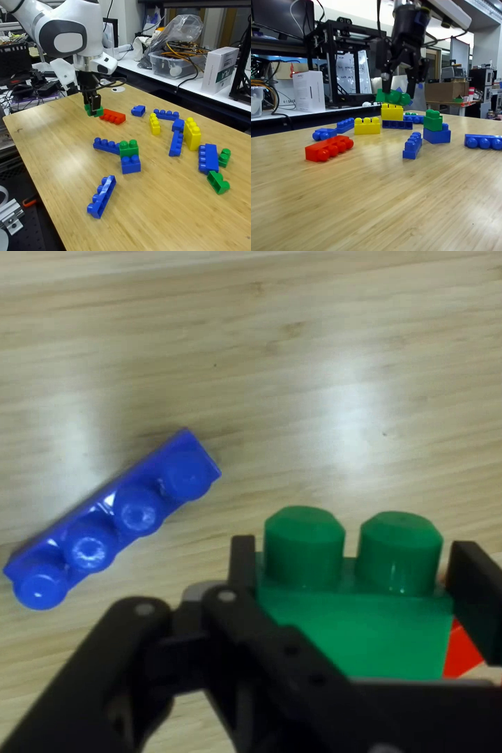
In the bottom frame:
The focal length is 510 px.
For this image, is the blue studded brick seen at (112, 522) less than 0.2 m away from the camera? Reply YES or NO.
NO

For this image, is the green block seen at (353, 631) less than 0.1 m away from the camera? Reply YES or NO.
NO

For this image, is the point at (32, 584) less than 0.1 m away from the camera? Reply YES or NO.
NO

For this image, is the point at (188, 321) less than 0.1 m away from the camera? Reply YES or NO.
NO

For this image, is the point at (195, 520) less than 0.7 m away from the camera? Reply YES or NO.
YES

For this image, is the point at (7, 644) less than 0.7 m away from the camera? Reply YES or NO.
YES

